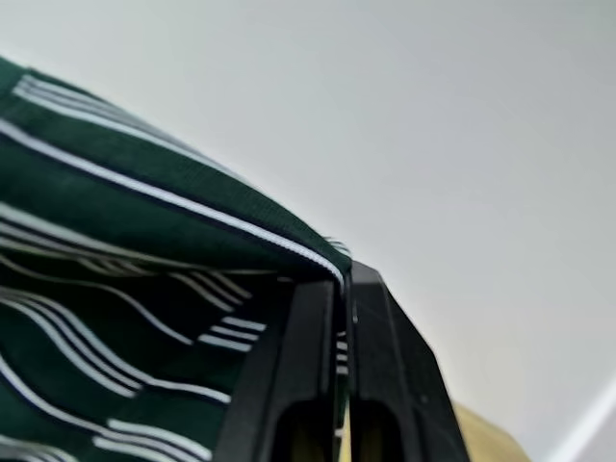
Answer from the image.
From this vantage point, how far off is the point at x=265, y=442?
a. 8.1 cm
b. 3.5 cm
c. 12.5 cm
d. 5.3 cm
d.
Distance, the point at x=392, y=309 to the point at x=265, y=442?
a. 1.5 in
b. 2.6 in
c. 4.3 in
a.
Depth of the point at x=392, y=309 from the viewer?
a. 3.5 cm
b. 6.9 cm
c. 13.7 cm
b.
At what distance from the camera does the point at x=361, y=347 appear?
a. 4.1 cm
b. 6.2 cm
b.
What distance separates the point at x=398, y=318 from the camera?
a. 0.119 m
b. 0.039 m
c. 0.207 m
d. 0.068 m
d.
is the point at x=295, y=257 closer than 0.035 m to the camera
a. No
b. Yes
a.
